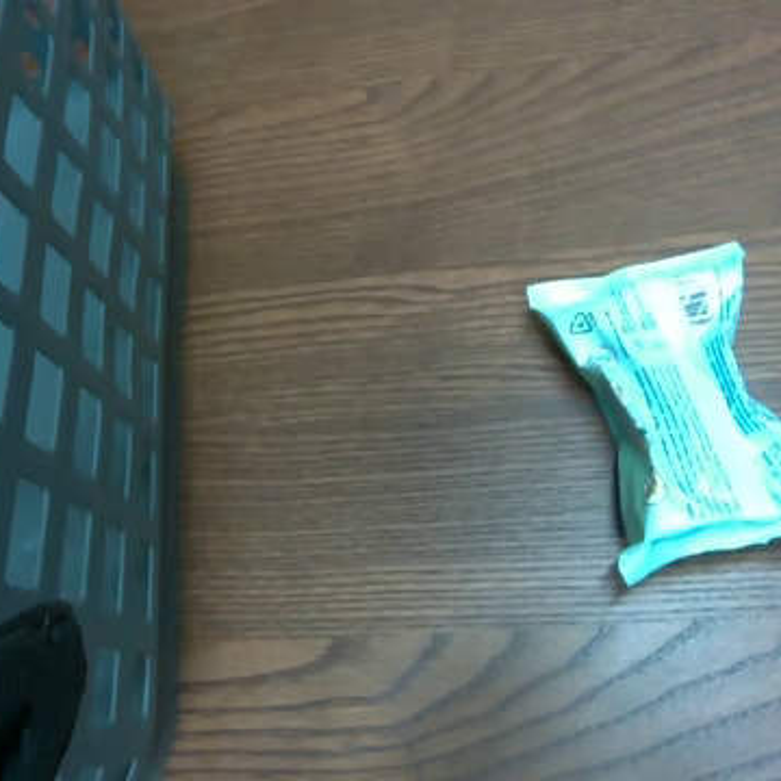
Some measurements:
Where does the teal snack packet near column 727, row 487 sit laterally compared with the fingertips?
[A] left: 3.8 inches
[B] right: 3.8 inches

B

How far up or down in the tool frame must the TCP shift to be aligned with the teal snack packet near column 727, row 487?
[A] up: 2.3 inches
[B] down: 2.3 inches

B

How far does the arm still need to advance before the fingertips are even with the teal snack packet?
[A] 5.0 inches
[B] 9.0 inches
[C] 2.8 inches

A

